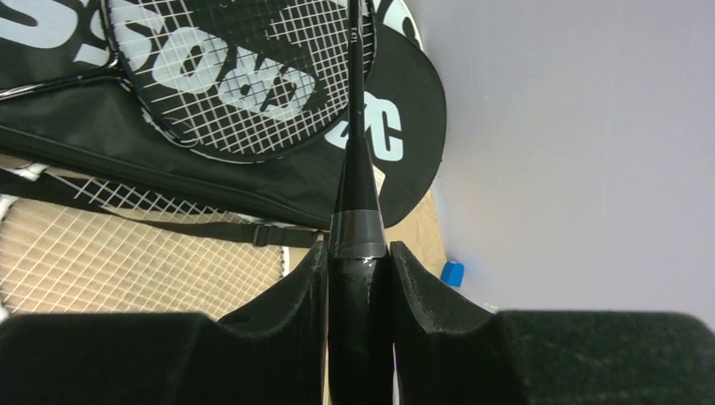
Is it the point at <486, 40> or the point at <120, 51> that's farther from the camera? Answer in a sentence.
The point at <486, 40> sits farther back.
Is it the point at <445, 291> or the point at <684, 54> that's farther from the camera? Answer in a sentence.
The point at <684, 54> sits farther back.
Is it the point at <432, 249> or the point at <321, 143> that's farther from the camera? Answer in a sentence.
The point at <432, 249> sits farther back.
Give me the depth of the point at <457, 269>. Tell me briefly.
Looks like 65.1 cm.
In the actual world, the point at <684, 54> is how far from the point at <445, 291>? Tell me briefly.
Around 35.2 cm.
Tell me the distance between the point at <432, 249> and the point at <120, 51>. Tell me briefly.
Somewhere around 49.8 cm.
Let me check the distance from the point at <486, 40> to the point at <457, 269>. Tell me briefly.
About 38.7 cm apart.
